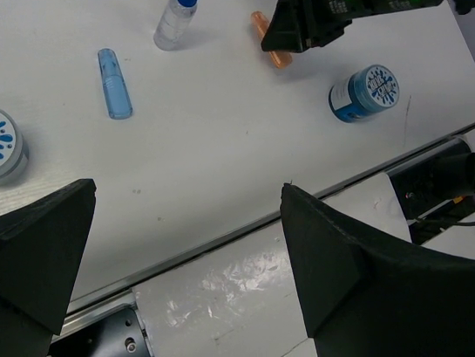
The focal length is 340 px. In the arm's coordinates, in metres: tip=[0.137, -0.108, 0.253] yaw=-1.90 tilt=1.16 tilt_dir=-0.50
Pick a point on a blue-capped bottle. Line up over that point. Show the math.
Blue-capped bottle: at (180, 8)
Going straight down, the gripper lands at: (114, 217)
Error right in the picture: about 0.044 m
Error up in the picture: about 0.211 m
Picture right, in the arm's axes = (cos(yaw), sin(yaw)) = (cos(-1.90), sin(-1.90)) = (-0.323, -0.946)
Picture up, in the arm's axes = (-sin(yaw), cos(yaw)) = (0.946, -0.323)
Move = error right * picture right + error up * picture up = 0.044 * (-0.323, -0.946) + 0.211 * (0.946, -0.323) = (0.185, -0.110) m
Goal = tip + move = (0.137, -0.108) + (0.185, -0.110) = (0.322, -0.218) m
Distance to move = sqrt(0.185^2 + (-0.110)^2) = 0.215 m
Lined up to begin with (within 0.02 m)? 0.215 >= 0.02, so no
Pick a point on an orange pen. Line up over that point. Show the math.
Orange pen: at (281, 59)
Going straight down, the gripper lands at: (114, 217)
Error right in the picture: about 0.209 m
Error up in the picture: about 0.216 m
Picture right, in the arm's axes = (cos(yaw), sin(yaw)) = (cos(-1.90), sin(-1.90)) = (-0.323, -0.946)
Picture up, in the arm's axes = (-sin(yaw), cos(yaw)) = (0.946, -0.323)
Move = error right * picture right + error up * picture up = 0.209 * (-0.323, -0.946) + 0.216 * (0.946, -0.323) = (0.137, -0.267) m
Goal = tip + move = (0.137, -0.108) + (0.137, -0.267) = (0.274, -0.375) m
Distance to move = sqrt(0.137^2 + (-0.267)^2) = 0.300 m
Lined up to begin with (within 0.02 m)? 0.300 >= 0.02, so no
